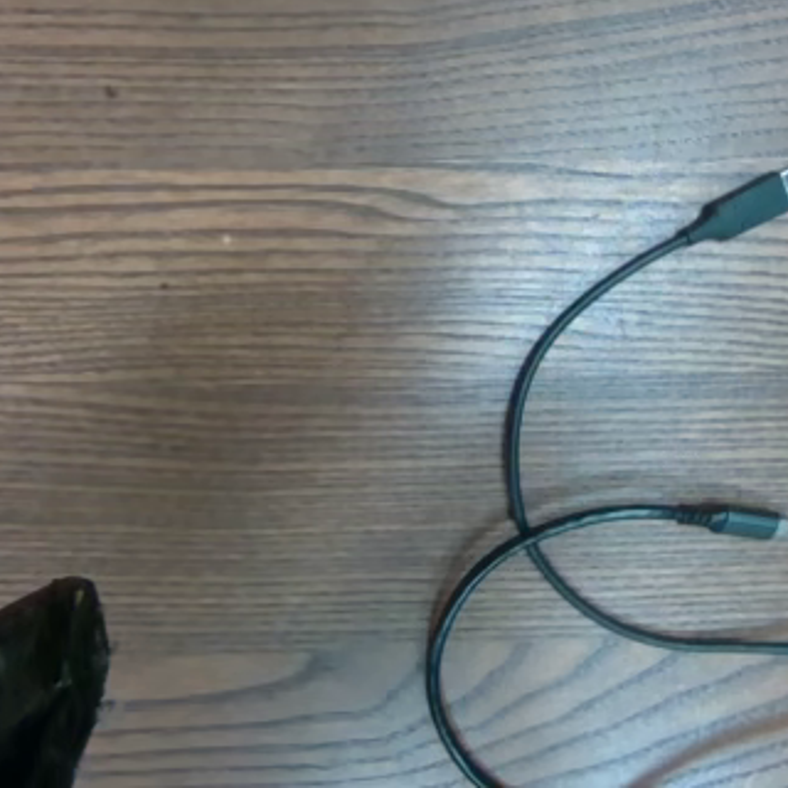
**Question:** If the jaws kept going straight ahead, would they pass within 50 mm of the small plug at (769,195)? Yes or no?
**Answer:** No.

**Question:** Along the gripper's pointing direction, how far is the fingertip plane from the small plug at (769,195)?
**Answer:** 194 mm.

